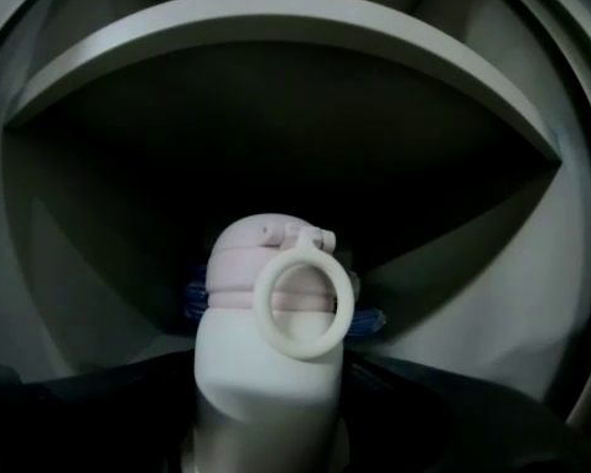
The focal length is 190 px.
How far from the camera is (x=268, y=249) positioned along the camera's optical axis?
6.4cm

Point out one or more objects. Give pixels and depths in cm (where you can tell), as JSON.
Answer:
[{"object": "grey shelf", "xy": [278, 24]}, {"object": "cup", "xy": [268, 370], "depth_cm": 5.3}, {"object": "pale pink lid", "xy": [238, 277], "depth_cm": 6.2}, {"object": "white ring", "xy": [299, 308]}]

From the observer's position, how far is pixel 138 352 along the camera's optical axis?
13.4 centimetres

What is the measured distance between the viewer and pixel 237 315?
0.197 feet

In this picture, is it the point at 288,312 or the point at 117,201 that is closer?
the point at 288,312

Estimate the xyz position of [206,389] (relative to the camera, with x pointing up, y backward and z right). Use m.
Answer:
(-0.059, -0.053, -0.033)

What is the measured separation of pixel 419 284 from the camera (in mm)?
204

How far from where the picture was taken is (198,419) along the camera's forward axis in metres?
0.051

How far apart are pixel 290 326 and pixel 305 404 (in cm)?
3.1

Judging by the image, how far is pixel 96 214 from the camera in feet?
0.327

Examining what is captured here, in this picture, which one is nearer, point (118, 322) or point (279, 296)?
point (279, 296)

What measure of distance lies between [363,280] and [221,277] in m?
0.322

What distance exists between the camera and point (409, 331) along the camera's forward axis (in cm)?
20.1

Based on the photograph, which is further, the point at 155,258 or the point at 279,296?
the point at 155,258

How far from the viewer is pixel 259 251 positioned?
64 mm

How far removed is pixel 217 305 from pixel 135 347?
0.582 ft

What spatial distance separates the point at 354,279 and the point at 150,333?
0.280m

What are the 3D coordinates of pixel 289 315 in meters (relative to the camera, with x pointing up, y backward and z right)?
(-0.028, -0.062, -0.002)
